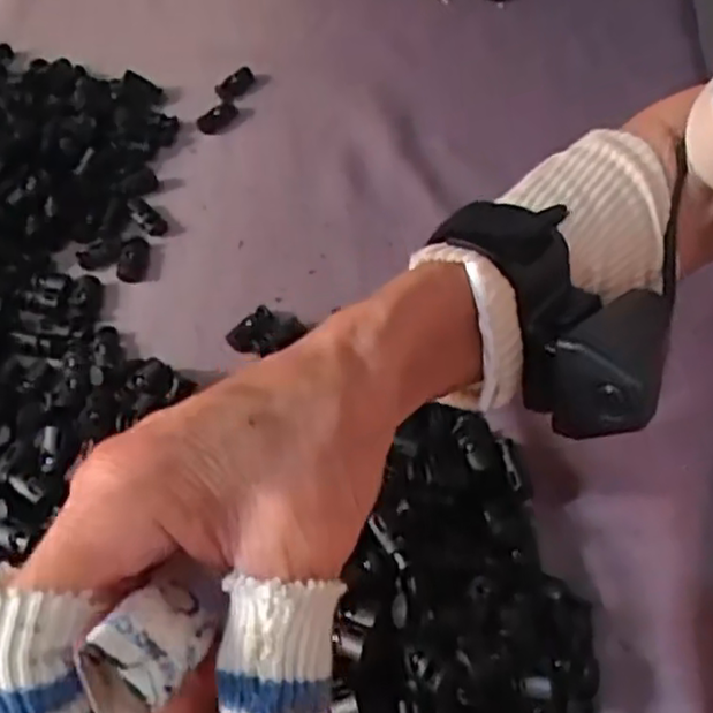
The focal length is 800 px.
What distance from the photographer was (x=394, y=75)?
0.537 metres

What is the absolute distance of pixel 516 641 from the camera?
326 millimetres

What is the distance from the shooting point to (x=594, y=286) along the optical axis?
0.301 metres

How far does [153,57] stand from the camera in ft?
1.787

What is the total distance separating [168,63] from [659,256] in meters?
0.379

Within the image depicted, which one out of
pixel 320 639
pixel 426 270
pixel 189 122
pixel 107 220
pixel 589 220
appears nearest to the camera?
pixel 320 639

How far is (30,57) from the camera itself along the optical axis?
0.560 m

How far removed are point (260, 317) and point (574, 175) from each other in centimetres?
19.4

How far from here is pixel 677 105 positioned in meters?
0.331

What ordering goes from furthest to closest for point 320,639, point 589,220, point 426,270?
point 589,220 > point 426,270 > point 320,639

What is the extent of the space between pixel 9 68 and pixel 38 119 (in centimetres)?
10.1

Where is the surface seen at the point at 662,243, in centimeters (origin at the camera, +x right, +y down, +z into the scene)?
(12.2, -4.5, 31.4)

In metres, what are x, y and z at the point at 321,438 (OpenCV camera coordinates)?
(-0.008, 0.019, 0.197)

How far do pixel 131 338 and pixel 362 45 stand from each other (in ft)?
0.884

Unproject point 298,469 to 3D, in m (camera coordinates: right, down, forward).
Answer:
(-0.013, 0.026, 0.192)

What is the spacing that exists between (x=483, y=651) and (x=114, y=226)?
0.311 m

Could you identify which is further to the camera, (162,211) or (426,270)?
(162,211)

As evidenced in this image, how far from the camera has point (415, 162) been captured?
499 millimetres

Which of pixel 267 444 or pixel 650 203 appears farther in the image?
pixel 650 203

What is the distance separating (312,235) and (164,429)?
29.1 centimetres

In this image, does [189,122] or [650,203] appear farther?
[189,122]

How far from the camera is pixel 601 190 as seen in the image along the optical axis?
0.306 m

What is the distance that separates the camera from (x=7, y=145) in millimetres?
459
